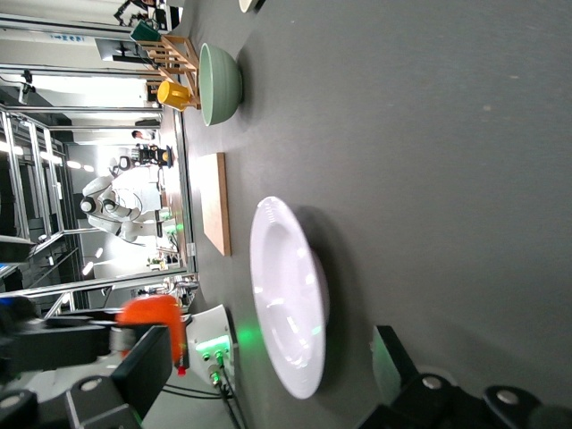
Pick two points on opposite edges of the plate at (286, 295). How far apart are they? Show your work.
Physical size: about 20.4 cm
Edges: (277, 197), (302, 398)
Apparent size = sqrt((302 - 277)^2 + (398 - 197)^2) = 203 px
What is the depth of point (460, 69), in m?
0.184
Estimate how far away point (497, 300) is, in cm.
17.6
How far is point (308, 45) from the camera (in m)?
0.342
